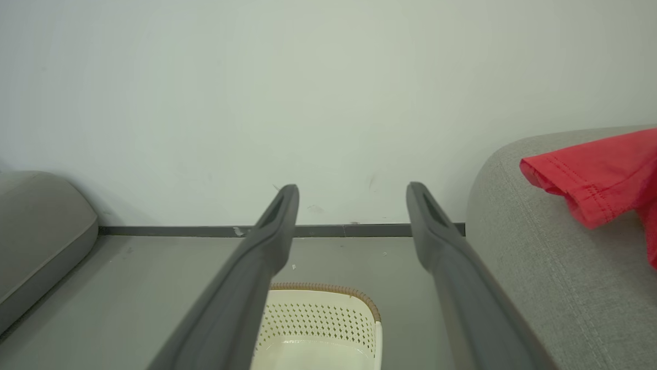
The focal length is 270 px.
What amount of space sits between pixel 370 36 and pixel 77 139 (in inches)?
35.56

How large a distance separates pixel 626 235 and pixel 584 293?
63mm

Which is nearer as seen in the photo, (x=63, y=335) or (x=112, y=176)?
(x=63, y=335)

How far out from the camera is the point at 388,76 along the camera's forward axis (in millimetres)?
489

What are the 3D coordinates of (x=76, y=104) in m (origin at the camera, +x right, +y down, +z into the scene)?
(-0.680, -0.217, 0.727)

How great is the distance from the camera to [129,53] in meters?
0.597

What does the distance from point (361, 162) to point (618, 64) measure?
1.521ft

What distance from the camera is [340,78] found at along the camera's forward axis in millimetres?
514

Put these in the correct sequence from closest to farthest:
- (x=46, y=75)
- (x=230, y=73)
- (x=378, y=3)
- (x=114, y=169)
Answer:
(x=378, y=3)
(x=230, y=73)
(x=46, y=75)
(x=114, y=169)

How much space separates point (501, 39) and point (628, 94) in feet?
0.760

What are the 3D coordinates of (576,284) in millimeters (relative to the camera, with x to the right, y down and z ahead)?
(202, 82, 208)

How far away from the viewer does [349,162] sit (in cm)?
62.4

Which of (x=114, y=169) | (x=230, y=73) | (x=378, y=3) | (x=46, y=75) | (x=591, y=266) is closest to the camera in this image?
(x=591, y=266)

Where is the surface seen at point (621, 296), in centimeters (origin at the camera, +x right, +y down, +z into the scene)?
(21.3, 8.1, 18.0)

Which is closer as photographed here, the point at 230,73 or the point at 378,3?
the point at 378,3

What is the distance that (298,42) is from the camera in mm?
494

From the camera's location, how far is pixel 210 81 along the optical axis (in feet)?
1.935

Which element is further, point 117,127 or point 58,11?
point 117,127

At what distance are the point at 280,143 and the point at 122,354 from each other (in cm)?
61.2

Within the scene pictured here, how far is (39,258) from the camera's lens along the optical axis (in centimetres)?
77.4

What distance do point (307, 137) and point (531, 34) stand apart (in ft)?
1.434

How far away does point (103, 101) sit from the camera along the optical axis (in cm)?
69.9

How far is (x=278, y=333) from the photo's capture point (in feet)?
1.853
